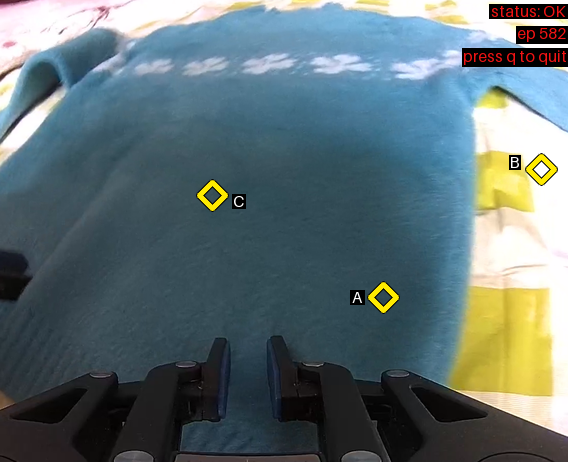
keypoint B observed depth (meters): 0.22
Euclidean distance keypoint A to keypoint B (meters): 0.16
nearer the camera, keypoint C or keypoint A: keypoint A
